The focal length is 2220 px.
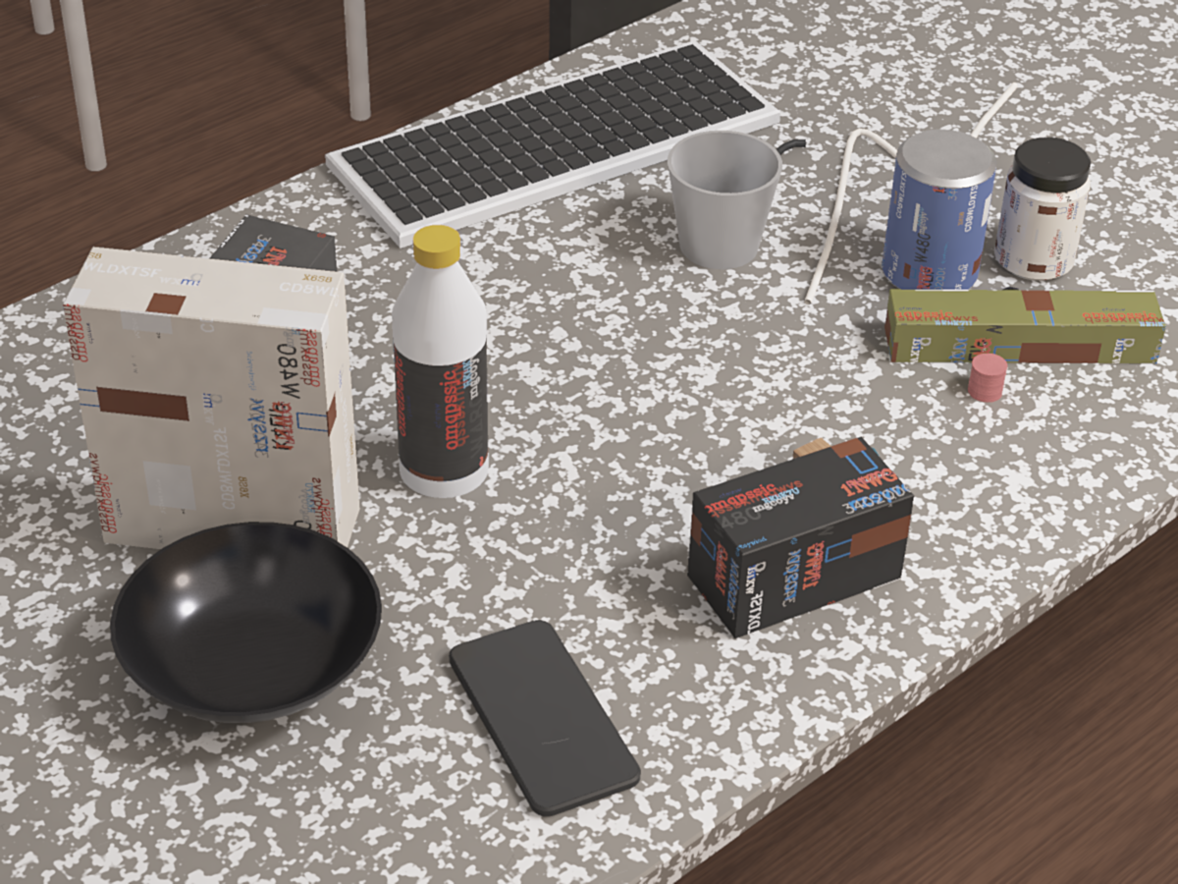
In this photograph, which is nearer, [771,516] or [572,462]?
[771,516]

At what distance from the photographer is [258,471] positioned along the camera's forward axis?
55.54 inches

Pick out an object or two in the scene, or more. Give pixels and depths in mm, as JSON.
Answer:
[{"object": "keyboard", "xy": [546, 141], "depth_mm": 1811}, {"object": "can", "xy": [938, 211], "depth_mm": 1633}]

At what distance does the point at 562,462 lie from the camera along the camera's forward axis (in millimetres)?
1544

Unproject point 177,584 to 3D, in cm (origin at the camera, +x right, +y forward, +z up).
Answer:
(-26.2, 141.4, -9.1)

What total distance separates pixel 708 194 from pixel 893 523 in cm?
34.9

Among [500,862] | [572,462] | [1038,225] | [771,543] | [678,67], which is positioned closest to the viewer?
[500,862]

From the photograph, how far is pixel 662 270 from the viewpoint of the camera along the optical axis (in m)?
1.711

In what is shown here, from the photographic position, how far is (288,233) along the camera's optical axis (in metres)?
1.633

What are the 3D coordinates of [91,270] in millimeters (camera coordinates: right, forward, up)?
(-306, 1367, 105)

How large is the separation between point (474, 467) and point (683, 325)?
0.777 feet

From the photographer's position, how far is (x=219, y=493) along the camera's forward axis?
4.686ft

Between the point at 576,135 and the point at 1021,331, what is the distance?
0.420 metres

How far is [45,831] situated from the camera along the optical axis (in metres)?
1.294

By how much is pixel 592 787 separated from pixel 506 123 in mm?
698

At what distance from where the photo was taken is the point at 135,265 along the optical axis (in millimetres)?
1371

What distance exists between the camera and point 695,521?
1.422m

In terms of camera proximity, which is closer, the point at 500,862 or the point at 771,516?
the point at 500,862
